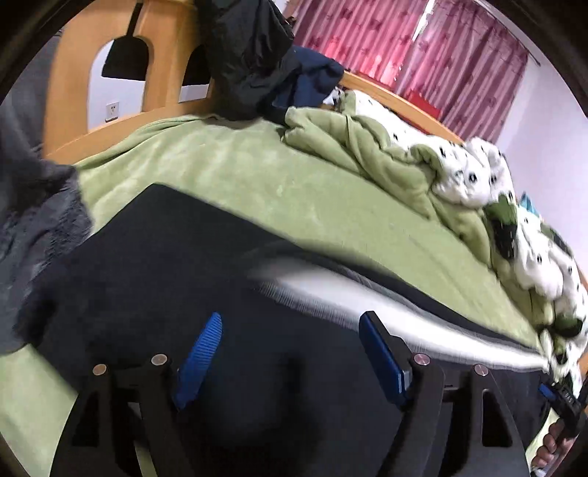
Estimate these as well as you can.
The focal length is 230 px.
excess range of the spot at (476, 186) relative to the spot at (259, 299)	22.8 cm
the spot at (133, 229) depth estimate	19.1 cm
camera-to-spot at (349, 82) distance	59.5 cm
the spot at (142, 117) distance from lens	31.7 cm
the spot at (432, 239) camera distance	43.6 cm
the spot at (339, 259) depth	28.2 cm
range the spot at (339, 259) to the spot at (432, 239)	30.1 cm
